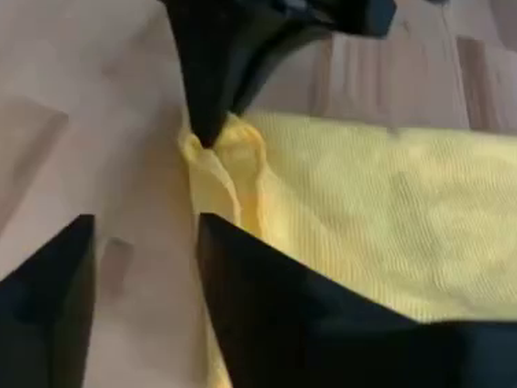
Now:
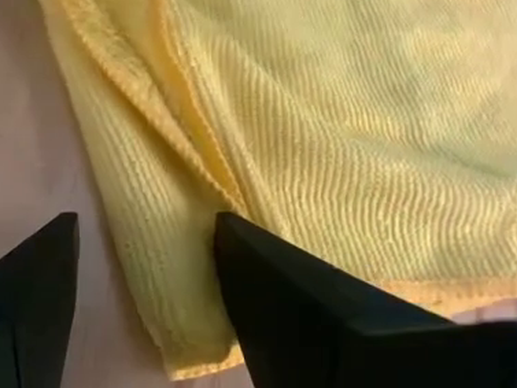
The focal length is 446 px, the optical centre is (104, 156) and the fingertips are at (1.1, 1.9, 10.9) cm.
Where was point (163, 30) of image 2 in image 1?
[258, 192]
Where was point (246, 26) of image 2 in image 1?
[316, 194]
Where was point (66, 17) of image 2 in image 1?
[205, 173]
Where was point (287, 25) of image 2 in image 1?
[345, 195]
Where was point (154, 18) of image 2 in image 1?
[253, 183]
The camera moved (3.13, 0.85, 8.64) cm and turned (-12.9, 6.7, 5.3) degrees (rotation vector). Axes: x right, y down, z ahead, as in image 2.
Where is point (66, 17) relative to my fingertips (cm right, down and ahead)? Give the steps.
In image 1: (205, 173)
Lens distortion: small
Corrected for the turn = (205, 173) rotated by (12.9, -6.7, -5.3) degrees = (149, 65)
Shift in x = 149 - 66 = 83 px
Pixels from centre = 149 - 104 = 45 px
Depth = (focal length * move right - pixels from centre * move ahead) / shift = (446 * 3.13 - 45 * 8.64) / 83 = (1395.98 - 388.8) / 83 = 1007.18 / 83 = 12.1 cm
Right of the camera = (x - centre x) * depth / focal length = (66 - 104) * 12.1 / 446 = -1.0 cm
Down from the camera = (y - centre y) * depth / focal length = (17 - 156) * 12.1 / 446 = -3.8 cm
Offset = (right, down, depth) - fingertips = (-1.0, -3.8, 12.1) - (1.1, 1.9, 10.9) = (-2.1, -5.7, 1.2) cm
Between the fingers? no
